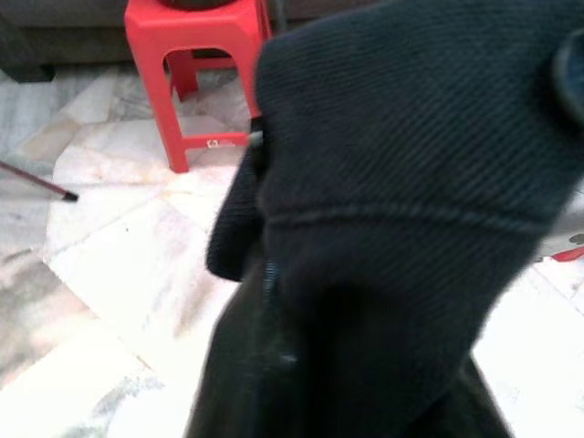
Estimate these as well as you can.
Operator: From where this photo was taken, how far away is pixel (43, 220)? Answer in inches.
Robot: 39.3in
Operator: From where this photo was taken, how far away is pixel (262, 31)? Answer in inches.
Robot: 32.3in
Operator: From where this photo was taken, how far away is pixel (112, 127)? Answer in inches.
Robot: 45.6in
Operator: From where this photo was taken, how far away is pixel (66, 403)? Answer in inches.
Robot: 30.7in
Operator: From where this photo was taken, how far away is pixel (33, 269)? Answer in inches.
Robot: 36.6in
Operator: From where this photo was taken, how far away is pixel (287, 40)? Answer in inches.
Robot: 2.4in
